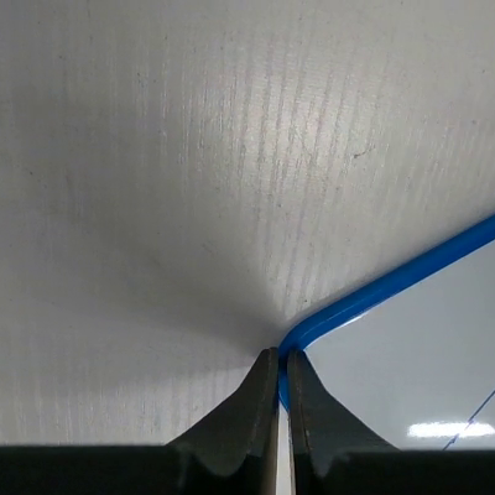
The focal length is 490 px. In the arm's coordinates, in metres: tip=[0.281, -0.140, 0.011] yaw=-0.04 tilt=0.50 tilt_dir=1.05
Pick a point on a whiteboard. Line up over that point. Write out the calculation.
Whiteboard: pixel (482, 345)
Going straight down, the gripper lands at: (280, 353)
Gap right in the image: about 0.073 m
Gap up in the image: about -0.007 m
Image right, in the arm's axes = (cos(yaw), sin(yaw)) = (cos(-0.04), sin(-0.04)) = (0.999, -0.040)
Image up, in the arm's axes = (-sin(yaw), cos(yaw)) = (0.040, 0.999)
Move = gap right * image right + gap up * image up = 0.073 * (0.999, -0.040) + (-0.007) * (0.040, 0.999) = (0.073, -0.010) m
New position = tip + move = (0.281, -0.140) + (0.073, -0.010) = (0.354, -0.150) m
Distance to move = sqrt(0.073^2 + (-0.010)^2) = 0.074 m
Lined up to begin with (within 0.02 m)? 0.074 >= 0.02, so no
